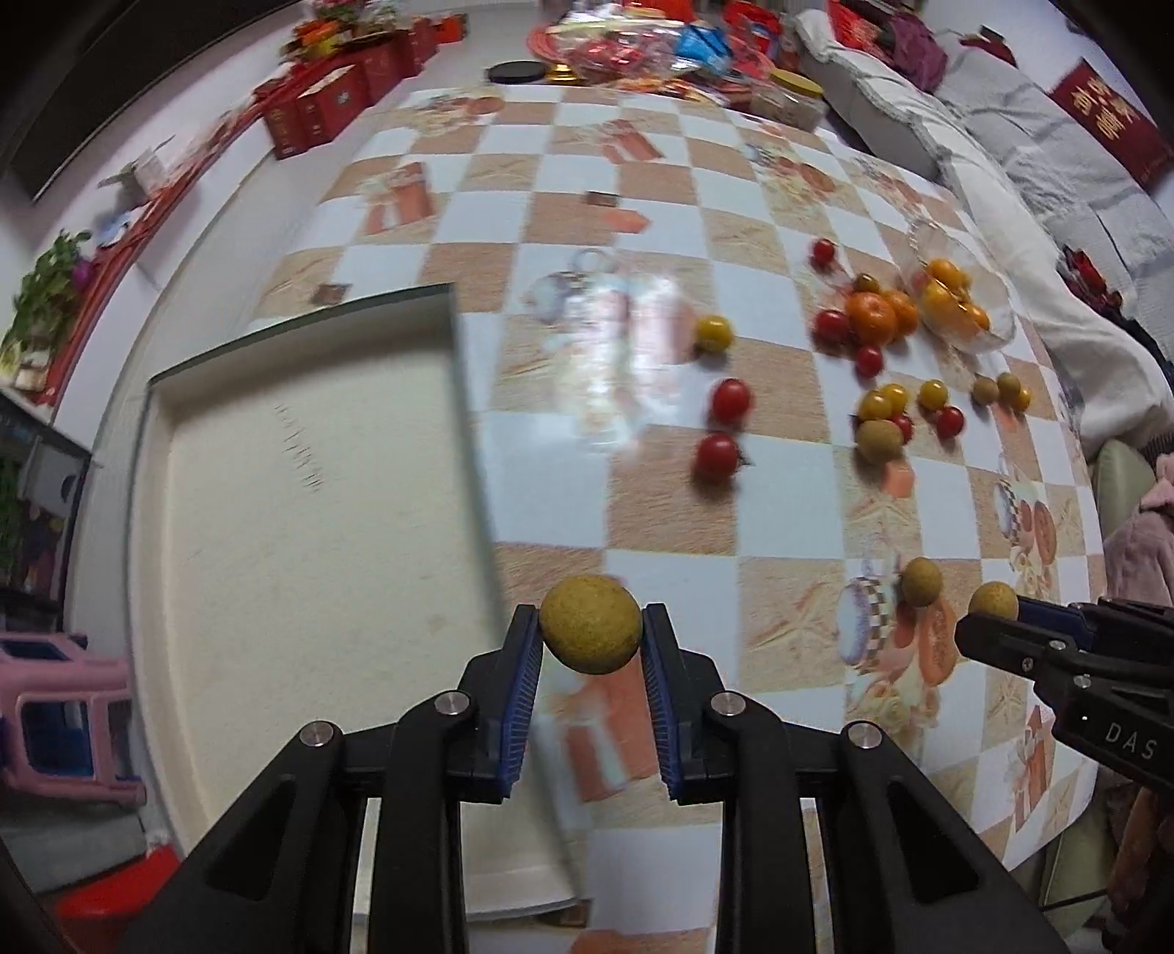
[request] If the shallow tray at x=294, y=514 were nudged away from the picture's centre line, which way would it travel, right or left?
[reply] left
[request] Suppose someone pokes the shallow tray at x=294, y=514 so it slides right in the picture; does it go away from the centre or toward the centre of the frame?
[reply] toward the centre
